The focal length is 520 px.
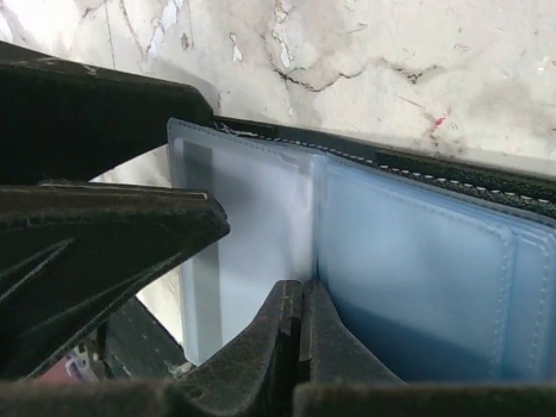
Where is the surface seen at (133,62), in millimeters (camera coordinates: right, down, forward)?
(-57, -58, 215)

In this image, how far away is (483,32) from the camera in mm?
93

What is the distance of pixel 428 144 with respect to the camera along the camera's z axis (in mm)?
109

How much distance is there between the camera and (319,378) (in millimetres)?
78

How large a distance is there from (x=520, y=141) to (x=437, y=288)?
1.34 inches

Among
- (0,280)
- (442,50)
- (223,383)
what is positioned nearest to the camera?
(223,383)

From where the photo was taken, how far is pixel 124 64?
0.729ft

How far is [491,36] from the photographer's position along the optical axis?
0.301 feet

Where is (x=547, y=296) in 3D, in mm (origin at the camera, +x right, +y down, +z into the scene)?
(47, 15, 85)

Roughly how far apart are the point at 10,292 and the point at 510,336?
112 millimetres

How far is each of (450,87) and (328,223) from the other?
1.85 inches

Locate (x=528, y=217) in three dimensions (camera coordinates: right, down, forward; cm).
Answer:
(4.5, 0.2, 8.9)

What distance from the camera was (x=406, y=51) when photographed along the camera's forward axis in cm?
10.8

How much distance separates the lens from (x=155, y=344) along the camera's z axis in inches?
11.20

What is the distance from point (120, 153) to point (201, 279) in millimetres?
50

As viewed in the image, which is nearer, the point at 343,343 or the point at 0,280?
the point at 343,343

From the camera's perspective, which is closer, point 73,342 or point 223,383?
point 223,383

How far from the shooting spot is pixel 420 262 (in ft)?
0.353

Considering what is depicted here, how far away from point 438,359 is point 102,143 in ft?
0.393

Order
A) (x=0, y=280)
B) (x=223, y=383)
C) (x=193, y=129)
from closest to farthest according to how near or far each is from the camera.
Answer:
(x=223, y=383)
(x=0, y=280)
(x=193, y=129)

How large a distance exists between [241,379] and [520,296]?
0.052m

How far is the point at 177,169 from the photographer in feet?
0.553
